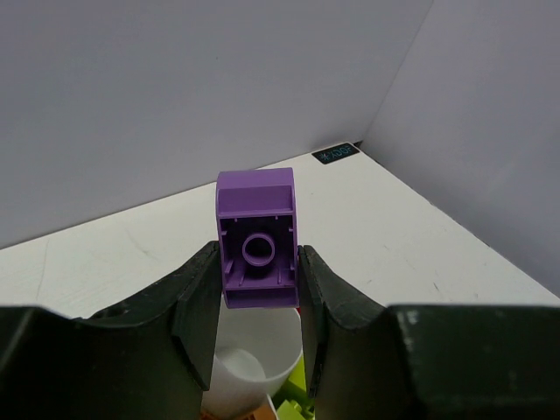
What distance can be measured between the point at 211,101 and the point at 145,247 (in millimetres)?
176

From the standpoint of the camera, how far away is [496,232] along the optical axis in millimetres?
571

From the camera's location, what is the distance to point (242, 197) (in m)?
0.136

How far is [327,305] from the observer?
81mm

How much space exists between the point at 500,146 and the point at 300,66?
34.6cm

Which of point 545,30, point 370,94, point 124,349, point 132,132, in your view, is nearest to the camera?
point 124,349

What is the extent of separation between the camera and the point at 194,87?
0.357 m

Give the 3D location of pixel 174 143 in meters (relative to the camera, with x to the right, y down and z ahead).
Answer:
(-0.112, -0.079, 0.389)

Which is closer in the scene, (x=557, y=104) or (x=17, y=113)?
(x=17, y=113)

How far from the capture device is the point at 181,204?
431mm

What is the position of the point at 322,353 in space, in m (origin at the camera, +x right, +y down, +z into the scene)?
(0.011, 0.031, 0.075)

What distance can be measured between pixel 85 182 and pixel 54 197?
31mm

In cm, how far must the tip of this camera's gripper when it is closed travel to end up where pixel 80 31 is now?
23.5

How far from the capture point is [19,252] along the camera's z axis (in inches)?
12.93

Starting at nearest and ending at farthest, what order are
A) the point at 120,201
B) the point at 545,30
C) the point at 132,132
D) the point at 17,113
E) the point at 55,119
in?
the point at 17,113
the point at 55,119
the point at 132,132
the point at 120,201
the point at 545,30

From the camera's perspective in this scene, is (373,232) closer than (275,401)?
No

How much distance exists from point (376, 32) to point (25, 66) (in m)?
0.446

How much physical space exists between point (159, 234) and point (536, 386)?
1.280 ft

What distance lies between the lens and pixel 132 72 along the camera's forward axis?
303 mm

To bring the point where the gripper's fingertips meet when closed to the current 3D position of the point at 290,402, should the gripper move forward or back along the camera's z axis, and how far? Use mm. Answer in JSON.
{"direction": "forward", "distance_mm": 75}

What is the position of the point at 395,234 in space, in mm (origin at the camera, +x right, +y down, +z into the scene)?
(177, 30, 498)

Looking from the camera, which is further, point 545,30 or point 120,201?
point 545,30

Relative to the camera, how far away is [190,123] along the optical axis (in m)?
0.386

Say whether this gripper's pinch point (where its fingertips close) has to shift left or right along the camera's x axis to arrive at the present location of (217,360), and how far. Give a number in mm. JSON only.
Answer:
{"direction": "left", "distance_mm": 25}

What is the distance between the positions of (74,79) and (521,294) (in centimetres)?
59.0

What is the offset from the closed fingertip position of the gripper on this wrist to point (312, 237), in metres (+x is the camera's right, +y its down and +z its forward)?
(0.057, 0.015, 0.300)

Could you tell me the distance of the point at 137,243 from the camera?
372 mm
